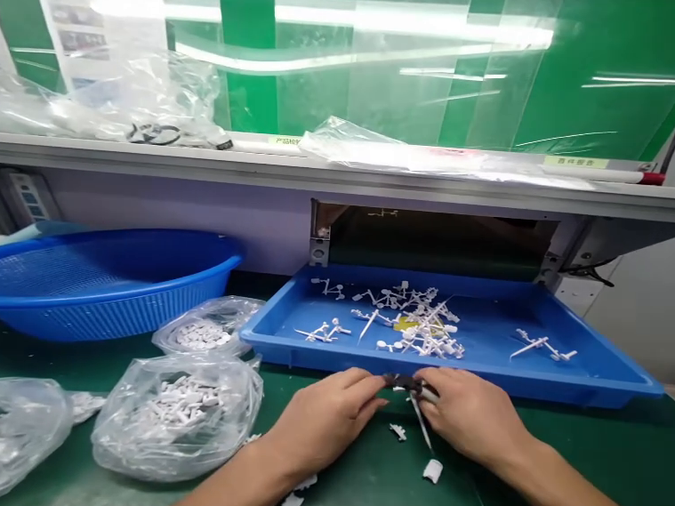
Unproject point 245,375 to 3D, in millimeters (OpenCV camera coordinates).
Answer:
(-111, 197, 353)

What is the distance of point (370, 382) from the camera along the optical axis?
295 millimetres

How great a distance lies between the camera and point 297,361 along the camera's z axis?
16.37 inches

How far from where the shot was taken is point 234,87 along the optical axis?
58.7cm

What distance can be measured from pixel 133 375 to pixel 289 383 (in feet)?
0.619

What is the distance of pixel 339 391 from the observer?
10.99 inches

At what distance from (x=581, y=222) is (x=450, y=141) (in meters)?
0.376

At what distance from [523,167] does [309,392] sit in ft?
1.755

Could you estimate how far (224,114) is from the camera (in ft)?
1.849

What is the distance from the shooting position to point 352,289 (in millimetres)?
644

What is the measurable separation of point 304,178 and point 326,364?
0.377 m

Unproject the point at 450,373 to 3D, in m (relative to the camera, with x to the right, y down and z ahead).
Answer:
(0.132, 0.185, 0.315)

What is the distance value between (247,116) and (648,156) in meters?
0.787

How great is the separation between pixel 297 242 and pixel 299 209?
0.342 ft

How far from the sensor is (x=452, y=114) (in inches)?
19.13

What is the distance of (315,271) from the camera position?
2.420 ft

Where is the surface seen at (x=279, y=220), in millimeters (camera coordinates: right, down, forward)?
(-134, -103, 682)

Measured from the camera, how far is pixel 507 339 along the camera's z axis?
50.4 centimetres
